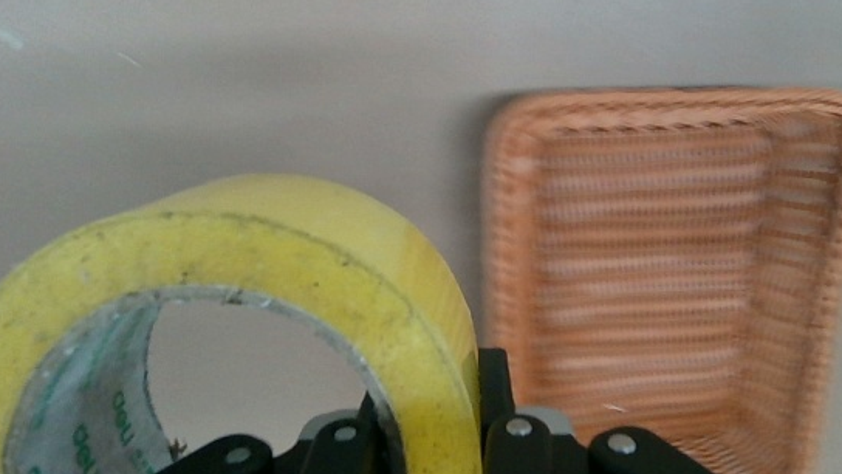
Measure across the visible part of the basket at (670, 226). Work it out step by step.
Physical size ≈ 24.7 cm
Edge pixels: (484, 241), (837, 307)
Apparent size = √((837 - 484)² + (307 - 241)²) = 359 px
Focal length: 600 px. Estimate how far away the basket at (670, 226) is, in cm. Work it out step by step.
Depth = focal length · physical size / apparent size = 600 · 24.7 / 359 = 41.3 cm
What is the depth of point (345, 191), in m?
0.14
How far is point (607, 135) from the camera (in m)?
0.41
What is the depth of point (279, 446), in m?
0.46
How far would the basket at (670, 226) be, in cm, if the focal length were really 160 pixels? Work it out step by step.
Depth = focal length · physical size / apparent size = 160 · 24.7 / 359 = 11.0 cm
